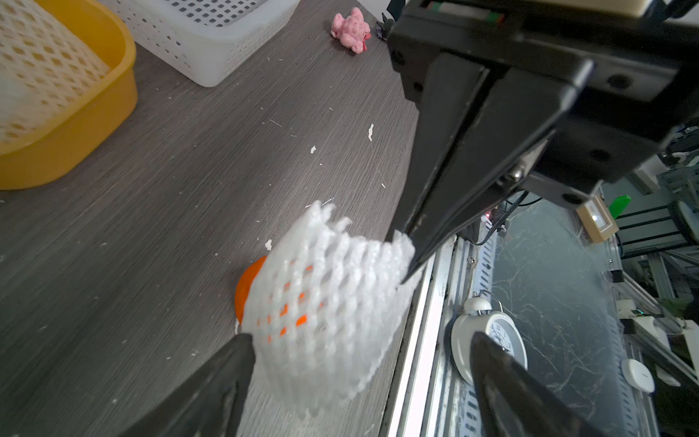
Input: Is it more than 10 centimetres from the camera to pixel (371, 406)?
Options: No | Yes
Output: Yes
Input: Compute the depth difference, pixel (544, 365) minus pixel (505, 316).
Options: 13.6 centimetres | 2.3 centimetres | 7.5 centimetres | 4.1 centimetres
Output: 7.5 centimetres
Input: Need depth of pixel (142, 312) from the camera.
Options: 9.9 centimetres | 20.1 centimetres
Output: 20.1 centimetres
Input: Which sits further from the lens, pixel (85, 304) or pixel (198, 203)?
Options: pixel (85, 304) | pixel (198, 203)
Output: pixel (198, 203)
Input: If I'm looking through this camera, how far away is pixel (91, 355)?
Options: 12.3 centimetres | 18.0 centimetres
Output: 18.0 centimetres
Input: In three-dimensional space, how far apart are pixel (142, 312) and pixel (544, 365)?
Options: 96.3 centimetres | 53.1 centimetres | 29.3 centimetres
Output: 53.1 centimetres
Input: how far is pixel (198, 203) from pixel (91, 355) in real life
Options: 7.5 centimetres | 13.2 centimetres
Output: 13.2 centimetres
